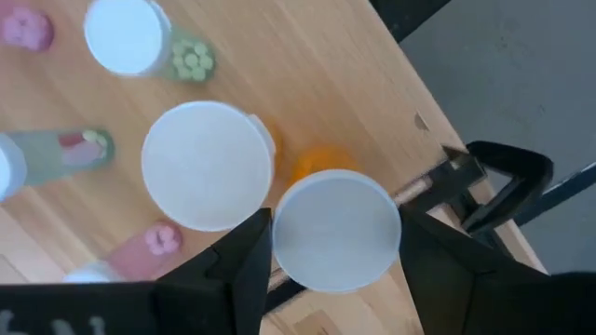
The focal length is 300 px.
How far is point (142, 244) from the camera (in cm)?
34.1
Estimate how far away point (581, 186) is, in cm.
116.4
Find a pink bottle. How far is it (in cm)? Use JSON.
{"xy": [28, 29], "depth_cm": 29.4}
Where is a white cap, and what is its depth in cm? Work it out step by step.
Location: (336, 220)
Endpoints: (337, 169), (337, 291)
Size in pixels = 291 - 169 = 122 px
Actual size ≈ 4.3 cm
Distance = focal length * actual size / size in pixels = 300 * 4.3 / 122 = 10.6 cm
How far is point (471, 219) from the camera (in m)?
0.293
